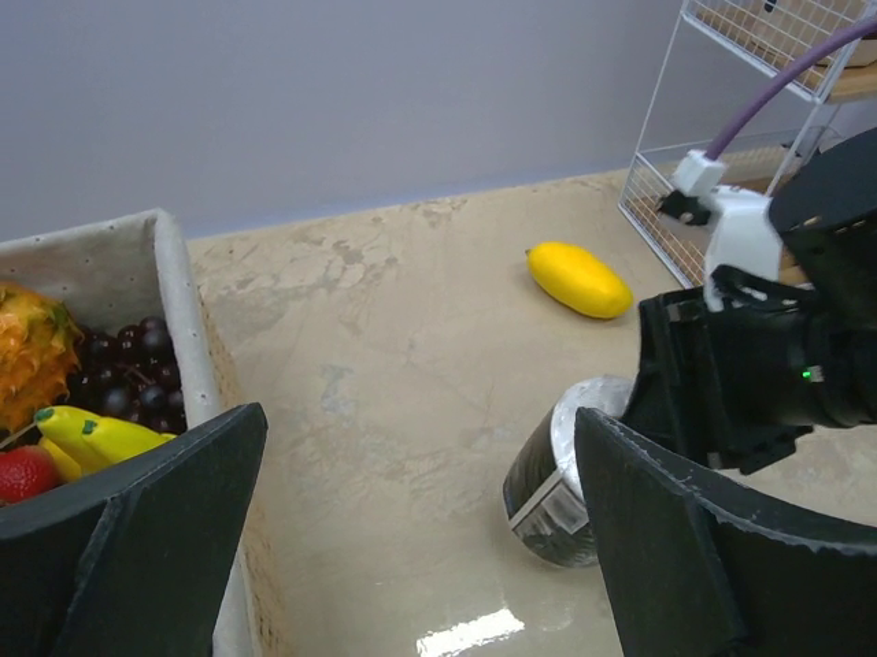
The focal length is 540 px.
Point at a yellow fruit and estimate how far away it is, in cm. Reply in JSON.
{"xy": [565, 270], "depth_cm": 55.9}
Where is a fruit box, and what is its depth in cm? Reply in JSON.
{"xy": [119, 270], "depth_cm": 40.5}
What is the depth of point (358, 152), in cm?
64.5
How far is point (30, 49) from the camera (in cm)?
48.1
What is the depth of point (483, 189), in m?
0.73
